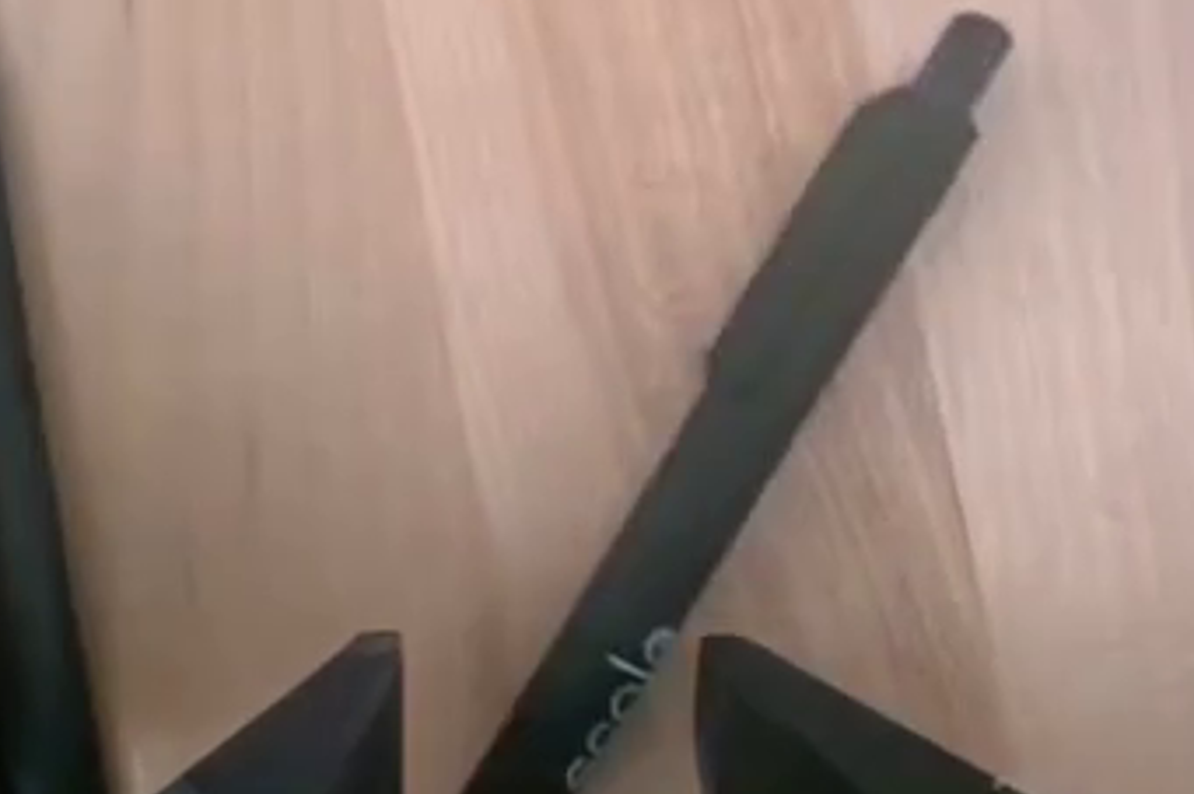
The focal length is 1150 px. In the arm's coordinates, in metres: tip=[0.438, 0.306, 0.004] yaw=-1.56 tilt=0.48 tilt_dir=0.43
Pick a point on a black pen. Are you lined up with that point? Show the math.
Black pen: at (716, 512)
Going straight down, the gripper lands at: (563, 699)
Error right in the picture ≈ 0.014 m
Error up in the picture ≈ 0.018 m
Picture right, in the arm's axes = (cos(yaw), sin(yaw)) = (cos(-1.56), sin(-1.56)) = (0.011, -1.000)
Picture up, in the arm's axes = (-sin(yaw), cos(yaw)) = (1.000, 0.011)
Move = error right * picture right + error up * picture up = 0.014 * (0.011, -1.000) + 0.018 * (1.000, 0.011) = (0.018, -0.014) m
Target = tip + move = (0.438, 0.306) + (0.018, -0.014) = (0.456, 0.292) m
Length of the move = sqrt(0.018^2 + (-0.014)^2) = 0.023 m
Lined up (within 0.02 m)? 0.023 >= 0.02, so no
